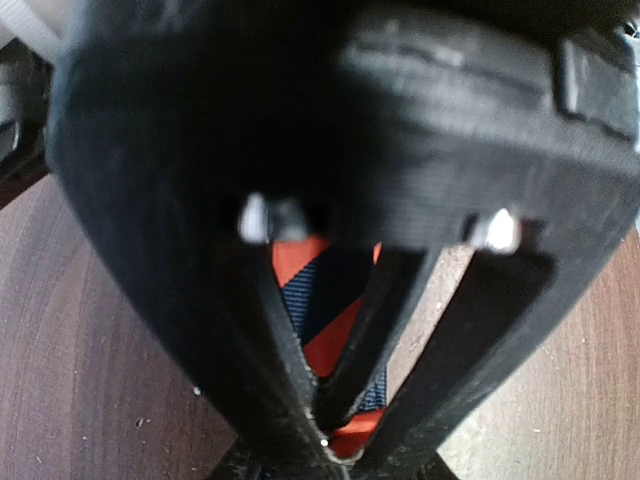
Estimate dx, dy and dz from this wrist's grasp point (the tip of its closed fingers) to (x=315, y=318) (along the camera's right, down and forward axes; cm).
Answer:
(-0.5, -3.2, 0.8)

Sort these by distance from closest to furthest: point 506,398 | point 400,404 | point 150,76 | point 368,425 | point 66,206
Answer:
1. point 150,76
2. point 400,404
3. point 368,425
4. point 506,398
5. point 66,206

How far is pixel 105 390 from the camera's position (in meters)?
0.10

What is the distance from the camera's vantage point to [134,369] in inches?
4.21

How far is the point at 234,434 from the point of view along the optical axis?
0.327ft

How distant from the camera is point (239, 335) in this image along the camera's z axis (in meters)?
0.03

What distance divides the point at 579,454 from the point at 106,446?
18.5 cm

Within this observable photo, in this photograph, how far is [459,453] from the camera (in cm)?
9.6

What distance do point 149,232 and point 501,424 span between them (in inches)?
4.87

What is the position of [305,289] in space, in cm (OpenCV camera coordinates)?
(-0.7, 1.2, 10.6)

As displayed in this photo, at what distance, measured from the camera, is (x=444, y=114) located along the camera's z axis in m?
0.02

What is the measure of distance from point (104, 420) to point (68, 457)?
2.9 cm

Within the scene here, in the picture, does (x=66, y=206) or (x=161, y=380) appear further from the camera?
(x=66, y=206)

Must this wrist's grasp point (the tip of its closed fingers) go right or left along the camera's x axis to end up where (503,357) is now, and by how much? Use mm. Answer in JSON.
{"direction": "right", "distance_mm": 22}

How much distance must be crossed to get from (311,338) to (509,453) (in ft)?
0.28

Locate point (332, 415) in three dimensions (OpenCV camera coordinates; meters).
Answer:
(0.001, 0.044, 0.082)

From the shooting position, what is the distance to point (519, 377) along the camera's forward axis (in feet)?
0.34

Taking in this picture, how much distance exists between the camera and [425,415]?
0.147 feet

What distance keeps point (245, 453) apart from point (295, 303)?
0.165ft

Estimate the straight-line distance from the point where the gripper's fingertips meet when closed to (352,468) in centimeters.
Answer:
3.1

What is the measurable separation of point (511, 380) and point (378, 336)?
7.0 cm

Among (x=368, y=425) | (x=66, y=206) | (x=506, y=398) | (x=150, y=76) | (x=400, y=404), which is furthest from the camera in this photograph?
(x=66, y=206)

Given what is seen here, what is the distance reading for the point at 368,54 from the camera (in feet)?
0.07

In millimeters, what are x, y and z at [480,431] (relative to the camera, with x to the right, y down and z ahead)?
(53, 64, 98)

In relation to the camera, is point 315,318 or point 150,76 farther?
point 315,318

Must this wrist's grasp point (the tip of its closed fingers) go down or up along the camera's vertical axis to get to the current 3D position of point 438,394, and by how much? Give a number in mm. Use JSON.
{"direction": "up", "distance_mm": 32}
